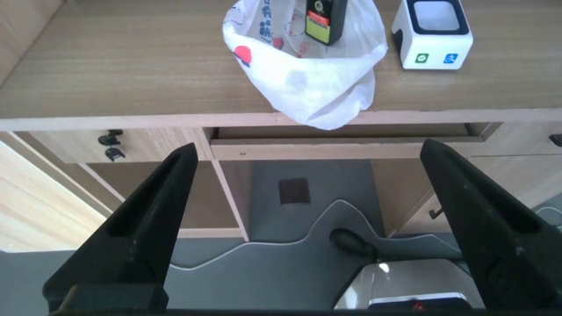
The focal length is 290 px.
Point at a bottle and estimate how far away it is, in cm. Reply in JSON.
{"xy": [327, 29], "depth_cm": 48.2}
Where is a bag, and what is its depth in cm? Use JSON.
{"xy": [313, 77], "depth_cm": 36.8}
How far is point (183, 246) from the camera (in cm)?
103.4
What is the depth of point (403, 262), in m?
0.998
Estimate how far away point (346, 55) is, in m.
0.485
